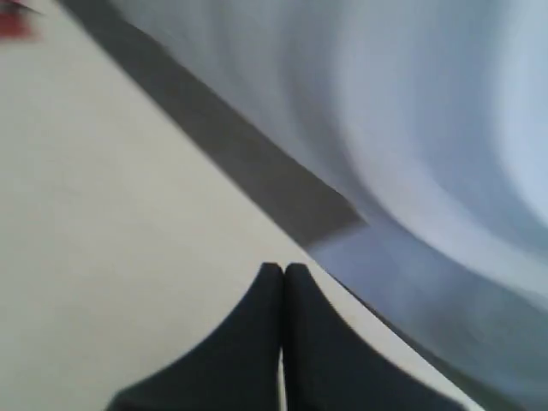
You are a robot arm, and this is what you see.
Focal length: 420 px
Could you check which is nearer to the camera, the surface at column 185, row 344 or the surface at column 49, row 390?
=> The surface at column 49, row 390
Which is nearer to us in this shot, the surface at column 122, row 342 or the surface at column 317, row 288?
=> The surface at column 317, row 288
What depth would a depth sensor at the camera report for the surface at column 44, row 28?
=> About 14.5 inches
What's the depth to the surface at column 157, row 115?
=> About 16.3 inches
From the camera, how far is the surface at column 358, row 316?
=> About 19.8 inches
